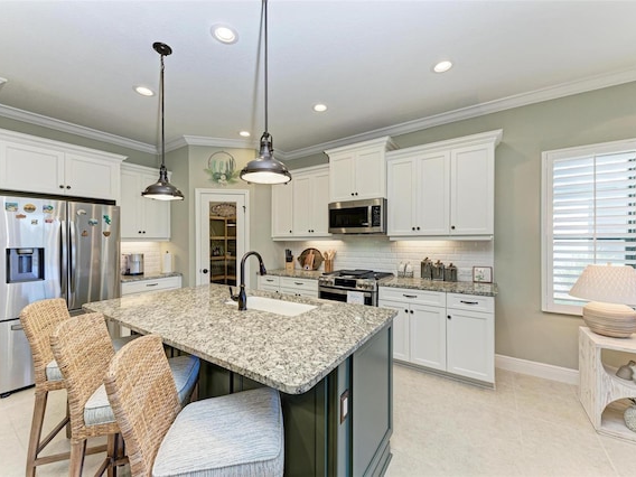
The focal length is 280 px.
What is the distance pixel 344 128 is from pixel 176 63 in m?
2.07

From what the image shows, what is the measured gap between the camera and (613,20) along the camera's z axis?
1943 millimetres

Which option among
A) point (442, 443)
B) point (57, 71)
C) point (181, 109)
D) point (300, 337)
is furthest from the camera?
point (181, 109)

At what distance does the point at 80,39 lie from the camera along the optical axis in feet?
6.93

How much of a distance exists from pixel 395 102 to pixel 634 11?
5.68ft

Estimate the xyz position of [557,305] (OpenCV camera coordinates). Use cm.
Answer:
(238, 66, 281)

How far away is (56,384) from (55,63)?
255 centimetres

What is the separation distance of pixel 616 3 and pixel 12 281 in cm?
521

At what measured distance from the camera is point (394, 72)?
252cm

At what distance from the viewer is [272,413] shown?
120cm

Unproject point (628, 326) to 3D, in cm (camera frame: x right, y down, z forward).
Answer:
(236, 67, 215)

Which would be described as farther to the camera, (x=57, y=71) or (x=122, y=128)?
(x=122, y=128)

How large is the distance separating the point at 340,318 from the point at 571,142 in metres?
2.93

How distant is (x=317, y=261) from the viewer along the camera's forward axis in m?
4.50

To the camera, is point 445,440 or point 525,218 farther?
point 525,218

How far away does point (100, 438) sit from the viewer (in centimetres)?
204

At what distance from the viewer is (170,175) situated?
439cm

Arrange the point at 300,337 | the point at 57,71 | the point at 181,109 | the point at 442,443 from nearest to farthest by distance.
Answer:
the point at 300,337
the point at 442,443
the point at 57,71
the point at 181,109

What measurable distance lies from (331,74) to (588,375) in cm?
331

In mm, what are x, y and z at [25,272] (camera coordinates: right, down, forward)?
(-2839, 331, 2753)

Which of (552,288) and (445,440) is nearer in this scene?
(445,440)

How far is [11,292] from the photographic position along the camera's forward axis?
8.66ft

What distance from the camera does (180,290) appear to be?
2628 mm
